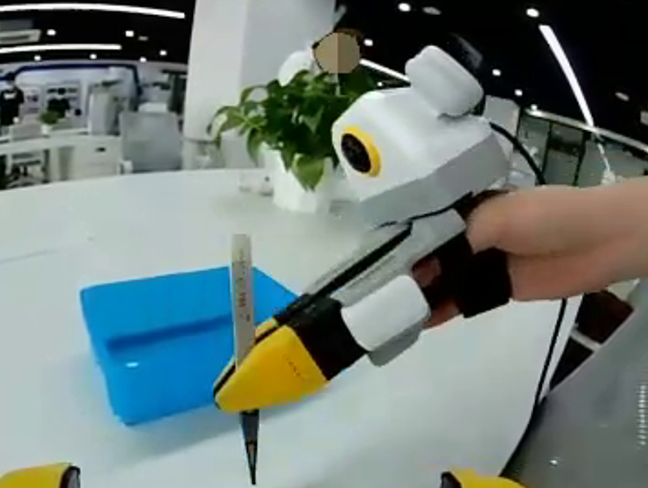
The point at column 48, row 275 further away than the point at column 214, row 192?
No

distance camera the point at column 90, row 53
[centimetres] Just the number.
383.0

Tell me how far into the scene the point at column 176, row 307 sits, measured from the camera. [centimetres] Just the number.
32.6

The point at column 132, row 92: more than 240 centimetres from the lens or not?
Yes

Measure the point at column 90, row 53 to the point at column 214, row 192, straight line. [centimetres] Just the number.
457.3

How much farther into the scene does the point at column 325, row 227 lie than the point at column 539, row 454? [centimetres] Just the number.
51.6

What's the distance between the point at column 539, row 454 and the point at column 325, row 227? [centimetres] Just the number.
57.7

